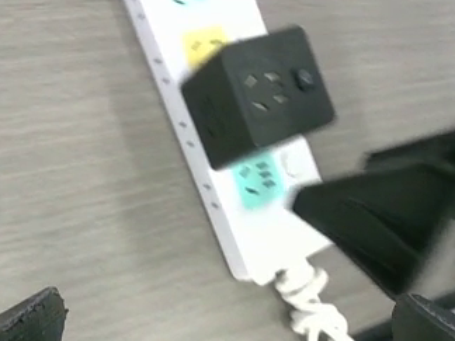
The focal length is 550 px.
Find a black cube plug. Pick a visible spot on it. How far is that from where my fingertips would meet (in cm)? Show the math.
Where the fingertips would meet: at (233, 307), depth ~ 14.9 cm
Black cube plug: at (259, 96), depth ~ 29.2 cm
Forward = object depth - fingertip depth = 29.2 - 14.9 = 14.3 cm
Right of the fingertips ~ 1.0 cm
Down from the fingertips ~ -9.4 cm
Total distance = sqrt(forward**2 + right**2 + down**2) = sqrt(14.3**2 + 1.0**2 + (-9.4)**2) = 17.1 cm
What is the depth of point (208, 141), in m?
0.327
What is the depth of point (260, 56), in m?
0.295
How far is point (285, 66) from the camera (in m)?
0.302
